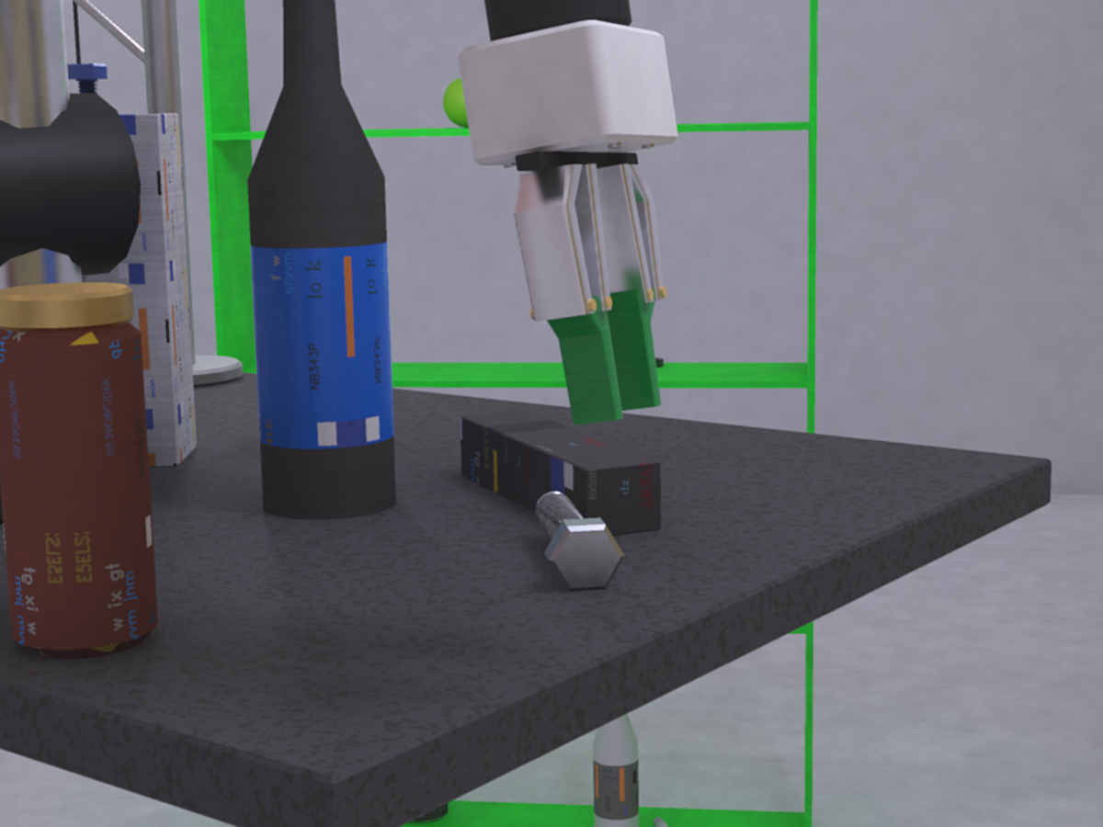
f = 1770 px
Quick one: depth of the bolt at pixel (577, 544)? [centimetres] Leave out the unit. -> 81.9
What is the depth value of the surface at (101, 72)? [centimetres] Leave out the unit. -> 156.7
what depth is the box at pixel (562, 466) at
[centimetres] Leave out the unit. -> 94.3
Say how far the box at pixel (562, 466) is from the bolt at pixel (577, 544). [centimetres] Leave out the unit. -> 12.8
